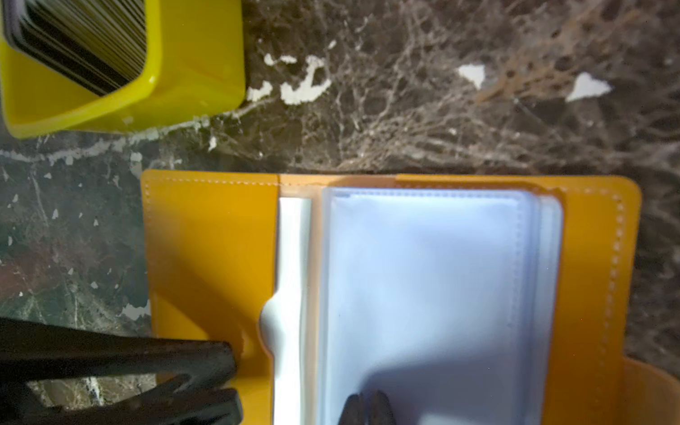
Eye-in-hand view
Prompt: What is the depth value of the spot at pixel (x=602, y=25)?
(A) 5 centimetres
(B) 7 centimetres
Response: B

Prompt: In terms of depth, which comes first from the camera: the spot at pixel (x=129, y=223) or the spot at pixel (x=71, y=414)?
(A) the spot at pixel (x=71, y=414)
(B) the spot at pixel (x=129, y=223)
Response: A

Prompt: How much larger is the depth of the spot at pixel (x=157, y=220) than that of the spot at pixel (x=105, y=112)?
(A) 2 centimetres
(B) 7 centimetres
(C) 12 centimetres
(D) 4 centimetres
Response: D

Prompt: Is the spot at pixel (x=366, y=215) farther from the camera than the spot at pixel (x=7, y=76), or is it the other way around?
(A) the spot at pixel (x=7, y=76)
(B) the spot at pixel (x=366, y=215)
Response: A

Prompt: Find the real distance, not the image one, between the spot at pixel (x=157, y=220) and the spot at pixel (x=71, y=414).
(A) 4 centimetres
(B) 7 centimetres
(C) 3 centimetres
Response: B

